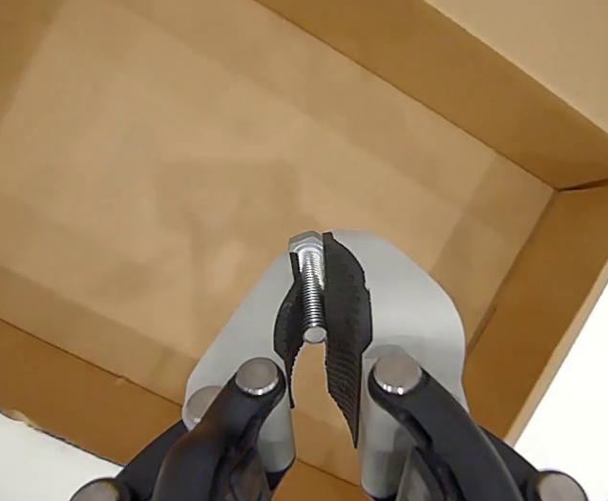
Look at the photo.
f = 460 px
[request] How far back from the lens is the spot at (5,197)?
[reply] Around 9.5 inches
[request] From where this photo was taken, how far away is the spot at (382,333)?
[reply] Around 3.8 inches
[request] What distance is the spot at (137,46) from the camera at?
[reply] Around 9.2 inches
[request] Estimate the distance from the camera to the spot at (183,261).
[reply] Around 9.7 inches
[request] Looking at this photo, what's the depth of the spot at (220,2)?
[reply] Around 9.2 inches
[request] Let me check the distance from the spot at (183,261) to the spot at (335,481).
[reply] Around 5.7 inches
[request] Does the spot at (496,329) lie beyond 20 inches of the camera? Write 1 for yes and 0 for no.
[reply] 0
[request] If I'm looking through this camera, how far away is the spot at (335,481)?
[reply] Around 9.8 inches
